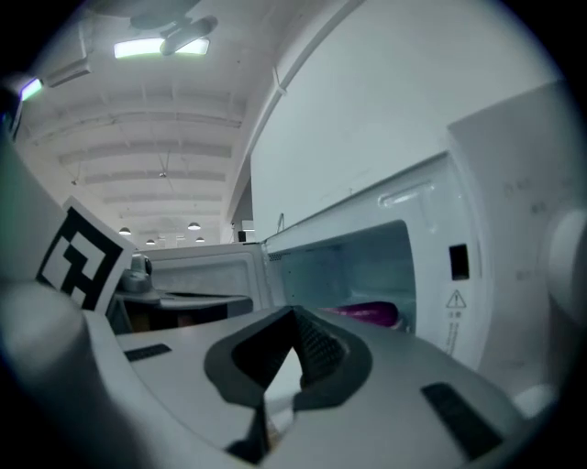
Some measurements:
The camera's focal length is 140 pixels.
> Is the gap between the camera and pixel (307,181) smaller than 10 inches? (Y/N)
N
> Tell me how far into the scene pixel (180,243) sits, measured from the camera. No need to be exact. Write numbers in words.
two hundred thirty-five inches
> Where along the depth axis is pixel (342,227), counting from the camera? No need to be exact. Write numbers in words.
five inches
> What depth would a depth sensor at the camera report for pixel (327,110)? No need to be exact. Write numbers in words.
twenty-two inches
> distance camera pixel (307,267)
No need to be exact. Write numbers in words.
fifteen inches
